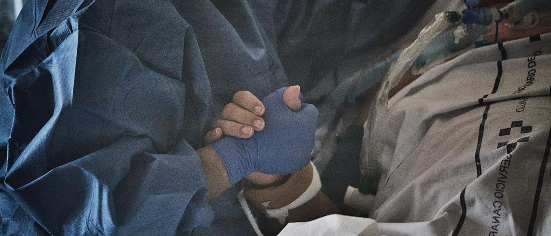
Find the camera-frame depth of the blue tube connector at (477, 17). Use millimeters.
755
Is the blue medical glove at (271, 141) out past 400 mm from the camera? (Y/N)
Y.
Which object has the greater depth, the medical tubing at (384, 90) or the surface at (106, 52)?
medical tubing at (384, 90)
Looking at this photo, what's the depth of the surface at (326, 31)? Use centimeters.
75.8
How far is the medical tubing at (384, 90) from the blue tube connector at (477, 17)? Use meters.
0.157
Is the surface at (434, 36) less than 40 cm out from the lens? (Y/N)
N.
